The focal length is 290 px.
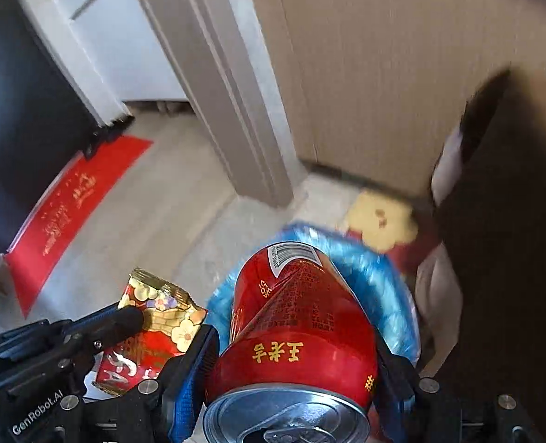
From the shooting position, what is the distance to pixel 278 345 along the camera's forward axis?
0.08 m

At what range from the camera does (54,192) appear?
1.28 meters

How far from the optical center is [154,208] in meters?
0.91

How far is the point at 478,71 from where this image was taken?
0.956 feet

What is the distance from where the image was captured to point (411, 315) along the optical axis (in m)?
0.27

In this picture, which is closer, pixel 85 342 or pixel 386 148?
pixel 85 342

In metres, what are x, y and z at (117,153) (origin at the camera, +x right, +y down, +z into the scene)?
(-0.769, -0.356, 1.249)

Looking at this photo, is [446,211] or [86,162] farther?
[86,162]

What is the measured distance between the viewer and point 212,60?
0.43 meters

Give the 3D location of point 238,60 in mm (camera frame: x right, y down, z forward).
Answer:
(-63, -290, 452)

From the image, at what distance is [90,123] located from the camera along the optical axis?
141.8cm

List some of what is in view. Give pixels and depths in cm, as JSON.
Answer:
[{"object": "red can", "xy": [294, 332], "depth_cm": 8.4}]

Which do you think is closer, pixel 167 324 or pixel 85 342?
pixel 85 342

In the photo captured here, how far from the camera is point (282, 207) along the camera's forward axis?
75.7 centimetres

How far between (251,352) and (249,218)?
0.69 m

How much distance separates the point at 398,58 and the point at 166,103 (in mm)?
1188

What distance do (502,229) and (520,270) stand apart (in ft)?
0.15

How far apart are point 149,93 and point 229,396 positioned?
1.44 metres
